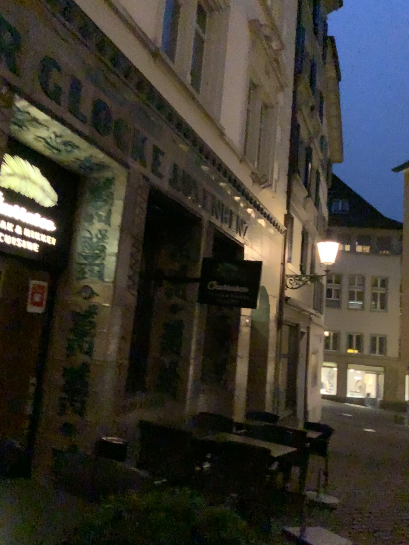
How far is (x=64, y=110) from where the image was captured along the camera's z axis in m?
3.61

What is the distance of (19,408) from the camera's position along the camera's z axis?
14.4 ft

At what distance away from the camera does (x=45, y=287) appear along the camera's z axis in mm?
4367

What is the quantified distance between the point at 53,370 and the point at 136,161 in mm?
2199

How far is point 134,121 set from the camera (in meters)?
4.54

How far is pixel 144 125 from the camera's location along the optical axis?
15.5 ft

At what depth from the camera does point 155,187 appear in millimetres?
4875

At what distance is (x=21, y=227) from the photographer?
379 centimetres

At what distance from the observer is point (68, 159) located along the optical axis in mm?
3930

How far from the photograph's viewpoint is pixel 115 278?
13.8 feet

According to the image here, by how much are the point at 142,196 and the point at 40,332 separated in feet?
5.59

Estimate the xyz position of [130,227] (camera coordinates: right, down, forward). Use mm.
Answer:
(-726, -382, 4426)

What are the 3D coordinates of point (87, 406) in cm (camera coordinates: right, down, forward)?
(-107, 129, 416)

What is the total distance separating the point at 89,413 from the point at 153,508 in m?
3.04

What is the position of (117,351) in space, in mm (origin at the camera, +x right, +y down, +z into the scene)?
(-808, 791, 4203)
